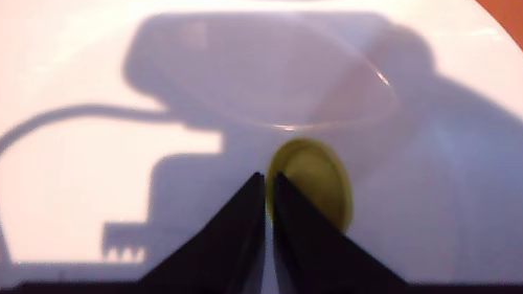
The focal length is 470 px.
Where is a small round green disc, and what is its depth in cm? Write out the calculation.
Pixel: (307, 161)
Endpoints: (268, 173), (350, 190)
Size in the image = √((350 - 268)² + (190 - 173)²) = 84 px
Physical size ≈ 2.5 cm
Distance from the camera = focal length × physical size / size in the image = 470 × 2.5 / 84 = 14.0 cm
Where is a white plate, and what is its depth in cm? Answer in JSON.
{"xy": [136, 70], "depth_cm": 15.3}
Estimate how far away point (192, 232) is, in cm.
14.3
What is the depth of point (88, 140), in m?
0.149
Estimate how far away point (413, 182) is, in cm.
14.1
